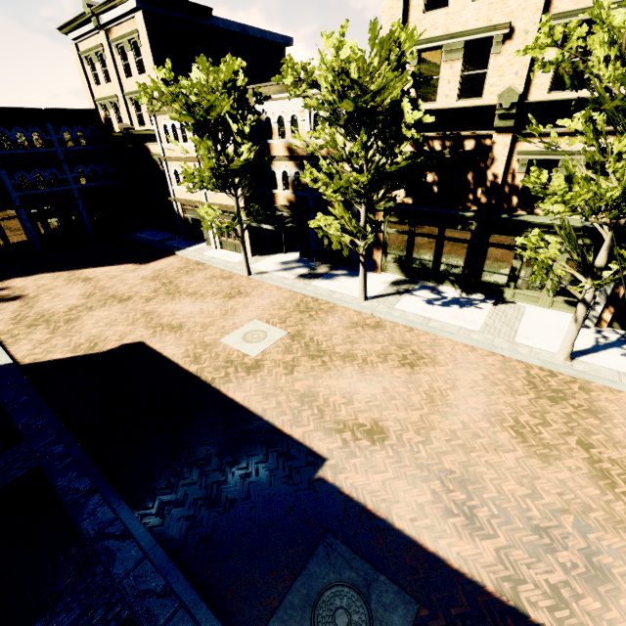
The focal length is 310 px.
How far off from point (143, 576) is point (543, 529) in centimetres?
820

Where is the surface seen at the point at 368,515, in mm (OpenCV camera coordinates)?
(1235, 4534, 6992)

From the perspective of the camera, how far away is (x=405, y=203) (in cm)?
1588

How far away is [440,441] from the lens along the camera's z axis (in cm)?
857

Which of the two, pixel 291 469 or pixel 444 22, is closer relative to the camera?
pixel 291 469

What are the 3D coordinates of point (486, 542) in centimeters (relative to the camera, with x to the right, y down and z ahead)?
(358, 473, 646)

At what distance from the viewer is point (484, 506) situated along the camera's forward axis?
7074 mm

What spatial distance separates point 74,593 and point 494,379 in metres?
12.0

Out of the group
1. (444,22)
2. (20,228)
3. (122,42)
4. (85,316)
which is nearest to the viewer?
(444,22)

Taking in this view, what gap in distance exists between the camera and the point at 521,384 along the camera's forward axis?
10305mm

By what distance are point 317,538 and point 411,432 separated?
3747 millimetres

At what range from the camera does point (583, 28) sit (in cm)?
691

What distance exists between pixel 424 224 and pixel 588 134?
7497 mm

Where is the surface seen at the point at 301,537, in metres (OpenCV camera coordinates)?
(-0.24, 4.78, 6.67)

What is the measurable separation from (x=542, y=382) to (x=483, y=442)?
3.68 meters

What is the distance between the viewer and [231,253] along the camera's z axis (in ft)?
73.8

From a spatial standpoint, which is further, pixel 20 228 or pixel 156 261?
pixel 20 228

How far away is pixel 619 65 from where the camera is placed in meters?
6.93

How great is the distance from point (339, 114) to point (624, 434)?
13.2 meters

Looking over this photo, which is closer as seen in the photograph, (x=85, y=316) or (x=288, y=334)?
(x=288, y=334)

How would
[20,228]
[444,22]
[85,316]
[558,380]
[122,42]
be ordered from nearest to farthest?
[558,380], [444,22], [85,316], [122,42], [20,228]

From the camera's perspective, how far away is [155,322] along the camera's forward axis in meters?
14.8

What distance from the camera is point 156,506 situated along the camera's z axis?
7363 mm
